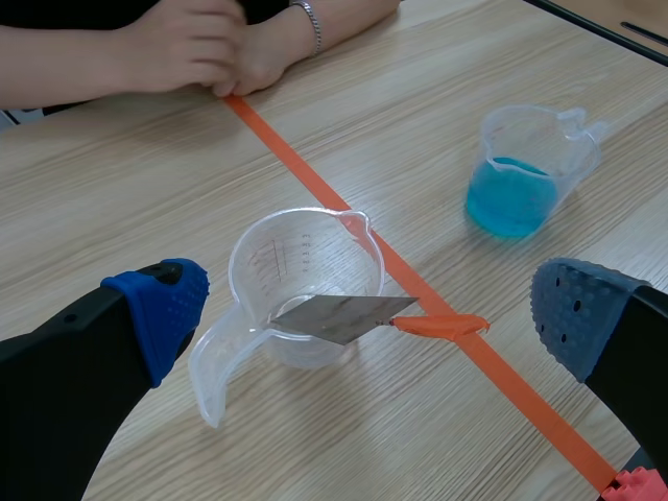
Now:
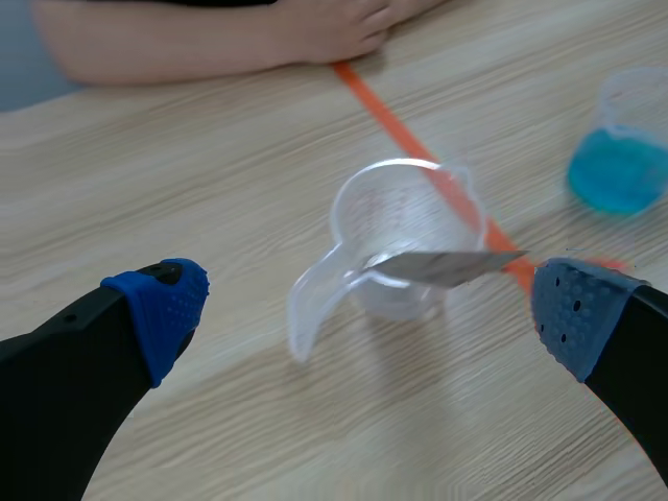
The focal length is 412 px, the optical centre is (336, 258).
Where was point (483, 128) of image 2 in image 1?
[385, 164]
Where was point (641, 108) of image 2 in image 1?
[519, 140]
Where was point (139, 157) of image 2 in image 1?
[23, 216]
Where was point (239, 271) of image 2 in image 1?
hidden
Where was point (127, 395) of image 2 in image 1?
on the gripper
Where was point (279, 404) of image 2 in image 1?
[192, 477]
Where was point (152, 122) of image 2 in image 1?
[38, 177]
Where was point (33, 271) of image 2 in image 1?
out of view
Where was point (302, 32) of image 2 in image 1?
[198, 78]
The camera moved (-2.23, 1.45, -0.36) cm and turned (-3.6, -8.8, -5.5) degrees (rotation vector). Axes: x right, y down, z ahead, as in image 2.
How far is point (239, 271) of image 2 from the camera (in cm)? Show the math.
Same point in image 1: hidden, so can't triangulate
Estimated depth ≈ 33.4 cm
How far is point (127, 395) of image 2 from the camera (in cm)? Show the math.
Same point in image 1: it moves with the camera, so can't triangulate
Estimated depth ≈ 8.4 cm
